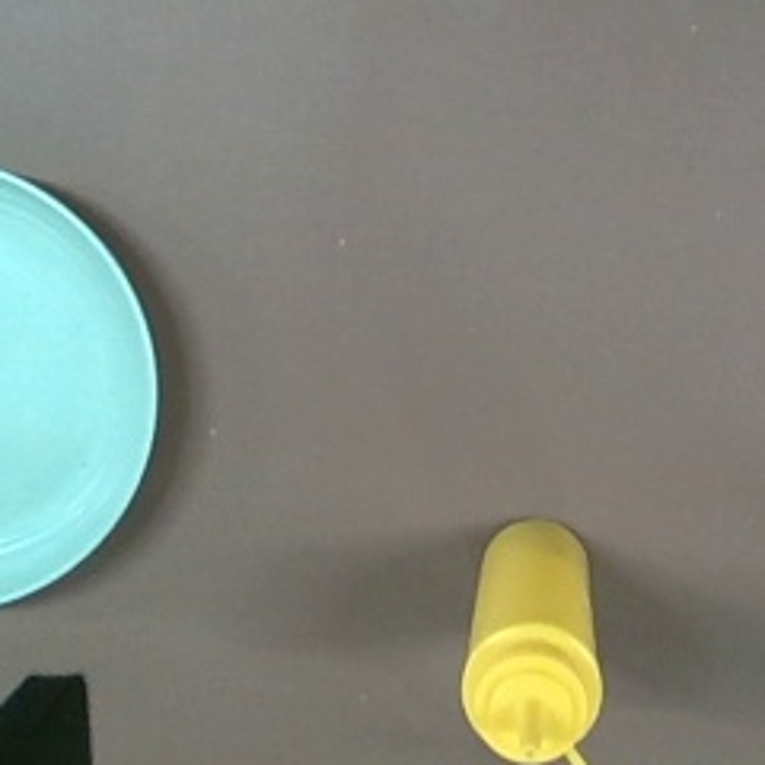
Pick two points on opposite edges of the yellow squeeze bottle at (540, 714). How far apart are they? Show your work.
True span ≈ 4.3 cm
Edge pixels: (479, 734), (601, 696)
Span in the image = √((601 - 479)² + (734 - 696)²) = 128 px
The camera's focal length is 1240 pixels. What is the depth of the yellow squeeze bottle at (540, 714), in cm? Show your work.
Distance = focal length · true span / span in the image = 1240 · 4.3 / 128 = 41.7 cm
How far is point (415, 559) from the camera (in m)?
0.554
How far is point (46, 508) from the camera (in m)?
0.541
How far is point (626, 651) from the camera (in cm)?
55.7
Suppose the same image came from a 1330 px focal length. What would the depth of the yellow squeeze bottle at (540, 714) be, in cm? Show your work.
Distance = focal length · true span / span in the image = 1330 · 4.3 / 128 = 44.7 cm
